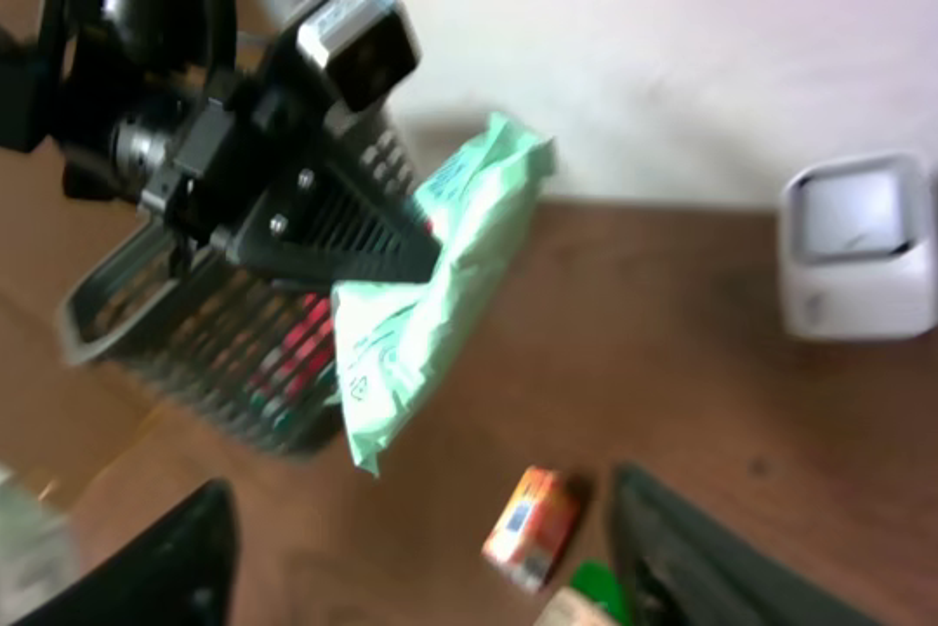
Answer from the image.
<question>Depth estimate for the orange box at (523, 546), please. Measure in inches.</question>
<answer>16.1 in</answer>
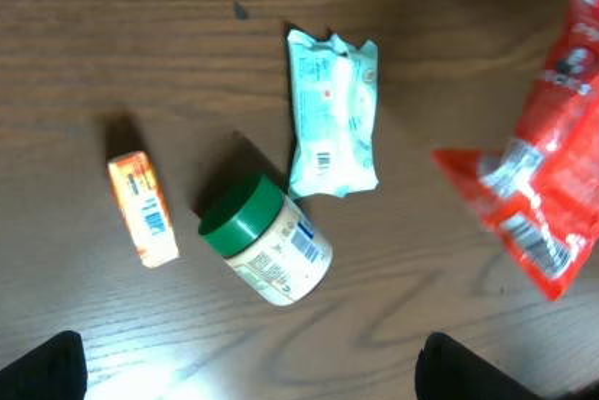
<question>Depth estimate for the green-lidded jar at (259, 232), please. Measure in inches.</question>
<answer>12.6 in</answer>
